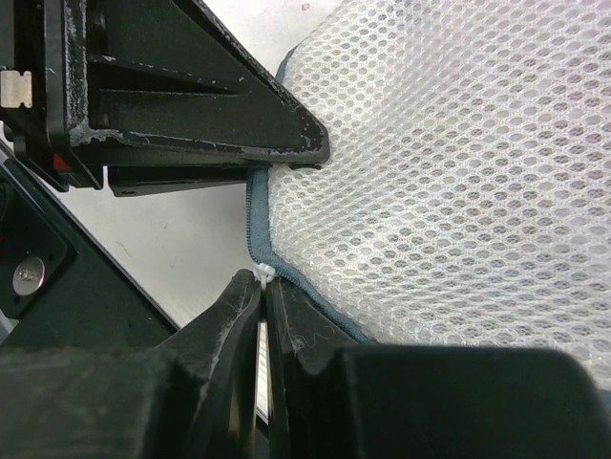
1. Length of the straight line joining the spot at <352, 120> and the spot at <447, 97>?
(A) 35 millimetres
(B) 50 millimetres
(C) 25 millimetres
A
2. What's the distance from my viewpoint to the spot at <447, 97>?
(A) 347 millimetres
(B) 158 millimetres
B
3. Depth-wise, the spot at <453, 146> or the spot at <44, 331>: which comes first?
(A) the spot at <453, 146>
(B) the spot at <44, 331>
A
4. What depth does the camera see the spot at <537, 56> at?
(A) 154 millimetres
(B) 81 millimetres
A
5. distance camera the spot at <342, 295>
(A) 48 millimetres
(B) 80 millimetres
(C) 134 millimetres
C
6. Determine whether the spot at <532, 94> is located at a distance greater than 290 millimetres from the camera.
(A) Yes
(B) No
B
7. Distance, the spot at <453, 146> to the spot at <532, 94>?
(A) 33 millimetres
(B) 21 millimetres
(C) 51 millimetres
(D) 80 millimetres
A
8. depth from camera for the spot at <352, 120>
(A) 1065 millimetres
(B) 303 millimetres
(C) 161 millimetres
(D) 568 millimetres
C
